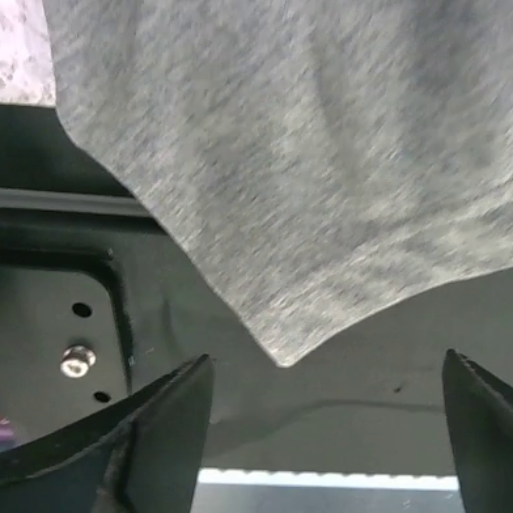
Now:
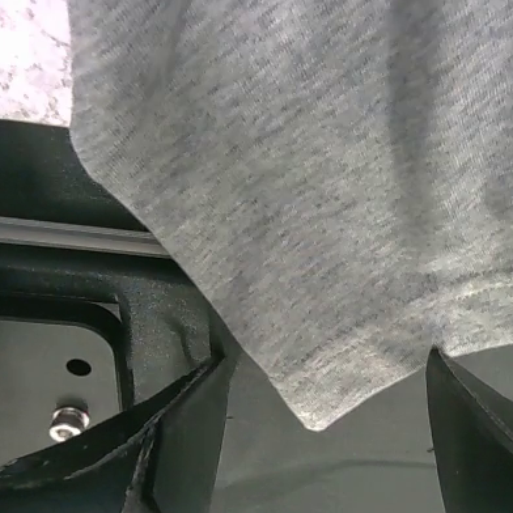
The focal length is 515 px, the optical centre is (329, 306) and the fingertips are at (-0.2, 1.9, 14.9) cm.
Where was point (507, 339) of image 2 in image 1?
[444, 277]
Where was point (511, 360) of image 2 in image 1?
[461, 301]
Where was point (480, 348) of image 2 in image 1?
[425, 288]
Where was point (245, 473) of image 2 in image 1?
[233, 412]
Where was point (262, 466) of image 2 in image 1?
[248, 405]
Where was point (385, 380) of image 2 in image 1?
[343, 321]
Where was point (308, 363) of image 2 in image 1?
[272, 303]
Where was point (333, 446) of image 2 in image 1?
[309, 385]
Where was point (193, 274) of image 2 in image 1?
[168, 226]
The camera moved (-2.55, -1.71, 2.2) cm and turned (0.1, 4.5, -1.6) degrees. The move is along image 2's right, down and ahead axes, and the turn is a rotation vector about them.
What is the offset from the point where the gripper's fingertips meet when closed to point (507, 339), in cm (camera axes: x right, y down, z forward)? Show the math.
Same point in image 1: (444, 277)
Lens distortion: small
With the camera's turn undone = (444, 277) rotated by (-0.1, -4.5, 1.6) degrees = (403, 281)
Parallax in x = 403 − 507 = -104 px
Pixels from centre = 403 − 329 = 74 px
Depth = (focal length × move right − pixels from centre × move ahead) / parallax = (515 × (-2.55) − 74 × 2.2) / (-104) = (-1313.25 − 162.8) / (-104) = -1476.05 / (-104) = 14.2 cm
Right of the camera = (x − centre x) × depth / focal length = (507 − 329) × 14.2 / 515 = 4.9 cm
Down from the camera = (y − centre y) × depth / focal length = (339 − 306) × 14.2 / 515 = 0.9 cm
From the fingertips = (right, down, depth) − fingertips = (4.9, 0.9, 14.2) − (-0.2, 1.9, 14.9) = (5.1, -1.0, -0.7) cm
Between the fingers? no
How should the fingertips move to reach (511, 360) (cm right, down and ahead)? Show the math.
Same point in image 1: (461, 301)
Lens distortion: small
With the camera's turn undone = (461, 301) rotated by (-0.1, -4.5, 1.6) degrees = (419, 305)
Parallax in x = 419 − 511 = -92 px
Pixels from centre = 419 − 329 = 90 px
Depth = (focal length × move right − pixels from centre × move ahead) / parallax = (515 × (-2.55) − 90 × 2.2) / (-92) = (-1313.25 − 198) / (-92) = -1511.25 / (-92) = 16.4 cm
Right of the camera = (x − centre x) × depth / focal length = (511 − 329) × 16.4 / 515 = 5.8 cm
Down from the camera = (y − centre y) × depth / focal length = (360 − 306) × 16.4 / 515 = 1.7 cm
From the fingertips = (right, down, depth) − fingertips = (5.8, 1.7, 16.4) − (-0.2, 1.9, 14.9) = (6.0, -0.2, 1.5) cm
Between the fingers? no
